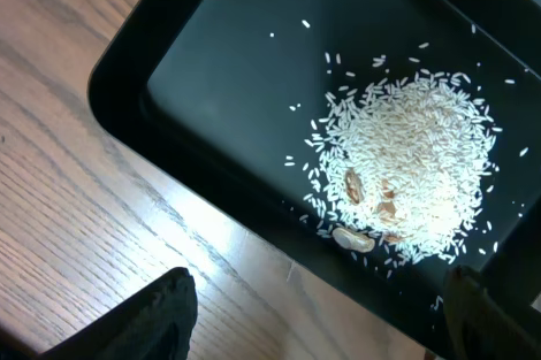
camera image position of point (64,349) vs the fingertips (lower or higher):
lower
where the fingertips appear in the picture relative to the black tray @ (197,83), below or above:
below
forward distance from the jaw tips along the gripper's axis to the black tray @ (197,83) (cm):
15.3
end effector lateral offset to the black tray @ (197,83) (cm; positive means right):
-7.3
